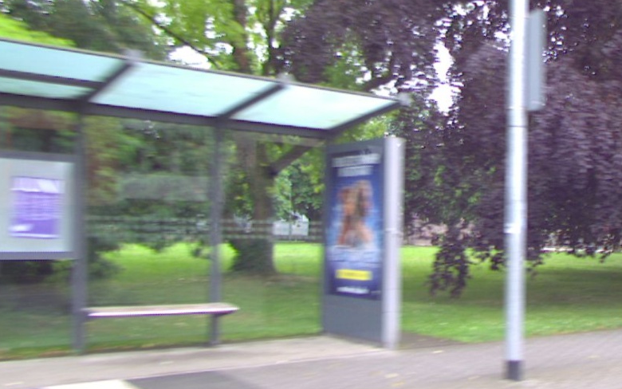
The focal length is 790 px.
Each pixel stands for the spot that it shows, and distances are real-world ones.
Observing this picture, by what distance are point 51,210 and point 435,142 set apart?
7.72m

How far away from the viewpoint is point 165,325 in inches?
424

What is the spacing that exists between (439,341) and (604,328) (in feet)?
9.68

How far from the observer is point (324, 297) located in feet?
33.1

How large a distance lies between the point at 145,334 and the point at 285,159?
1208 centimetres

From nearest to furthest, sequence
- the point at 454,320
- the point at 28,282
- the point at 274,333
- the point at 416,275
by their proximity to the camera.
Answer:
the point at 274,333, the point at 454,320, the point at 28,282, the point at 416,275

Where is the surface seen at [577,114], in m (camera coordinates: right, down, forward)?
(3.91, -1.14, 11.21)

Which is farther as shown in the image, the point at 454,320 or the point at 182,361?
the point at 454,320

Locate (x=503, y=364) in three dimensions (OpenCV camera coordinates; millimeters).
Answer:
(1950, 1657, 7765)

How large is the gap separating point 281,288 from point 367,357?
9687 mm

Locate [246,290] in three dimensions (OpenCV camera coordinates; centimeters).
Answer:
(-130, 198, 1724)

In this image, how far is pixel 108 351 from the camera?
28.3 ft

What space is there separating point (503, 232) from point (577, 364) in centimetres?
535

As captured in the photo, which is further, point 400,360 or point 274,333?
point 274,333

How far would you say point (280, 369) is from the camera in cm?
765

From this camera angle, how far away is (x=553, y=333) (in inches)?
395

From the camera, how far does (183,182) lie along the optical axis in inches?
496

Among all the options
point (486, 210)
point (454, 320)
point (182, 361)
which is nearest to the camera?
point (182, 361)

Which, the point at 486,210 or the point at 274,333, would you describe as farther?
the point at 486,210

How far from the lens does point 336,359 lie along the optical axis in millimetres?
8141

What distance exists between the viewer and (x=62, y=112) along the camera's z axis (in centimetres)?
926

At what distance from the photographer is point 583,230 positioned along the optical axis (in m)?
14.8

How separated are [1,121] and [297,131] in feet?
11.2
